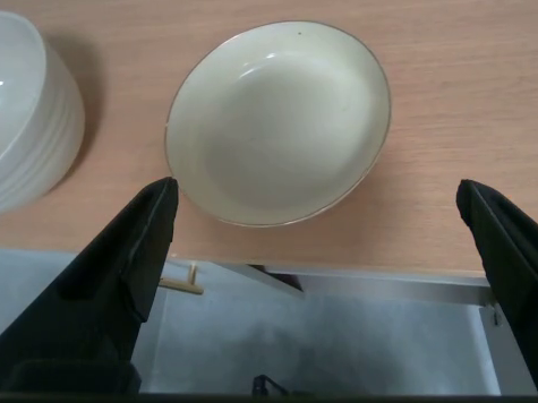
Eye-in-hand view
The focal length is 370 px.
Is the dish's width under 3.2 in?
No.
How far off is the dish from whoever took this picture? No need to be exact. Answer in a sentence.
The photo places the dish at a depth of 10 in.
